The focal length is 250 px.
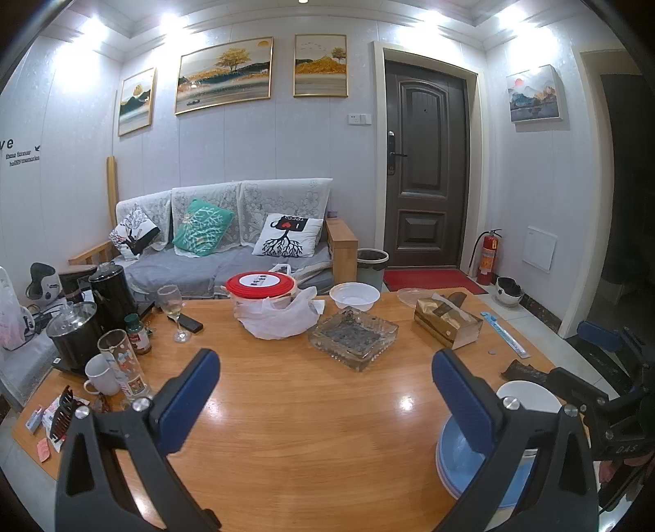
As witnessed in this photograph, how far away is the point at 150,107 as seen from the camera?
1349mm

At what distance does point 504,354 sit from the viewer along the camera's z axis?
0.471m

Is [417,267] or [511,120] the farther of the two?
[417,267]

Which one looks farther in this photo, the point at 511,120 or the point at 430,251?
the point at 430,251

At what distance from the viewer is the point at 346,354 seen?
1.550 feet

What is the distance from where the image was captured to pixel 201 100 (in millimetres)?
1399

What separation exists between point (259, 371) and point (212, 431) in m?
0.165

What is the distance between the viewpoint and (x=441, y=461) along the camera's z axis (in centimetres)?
23.5

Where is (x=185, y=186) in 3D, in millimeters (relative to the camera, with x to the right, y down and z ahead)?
(-1104, -706, 1650)

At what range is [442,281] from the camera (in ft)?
6.647

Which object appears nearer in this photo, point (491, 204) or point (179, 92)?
point (179, 92)

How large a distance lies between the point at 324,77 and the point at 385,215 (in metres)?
1.267

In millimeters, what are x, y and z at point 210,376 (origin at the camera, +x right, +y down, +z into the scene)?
(-53, 46, 100)

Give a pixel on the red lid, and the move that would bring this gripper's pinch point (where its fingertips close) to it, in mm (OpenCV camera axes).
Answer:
[261,283], offset (-155, -18, 459)

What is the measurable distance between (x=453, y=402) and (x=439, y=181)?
2.338m

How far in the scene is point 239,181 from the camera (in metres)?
1.672

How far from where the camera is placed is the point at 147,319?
24.09 inches

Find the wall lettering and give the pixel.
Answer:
[21, 154]

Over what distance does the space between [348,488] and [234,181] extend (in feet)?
6.148
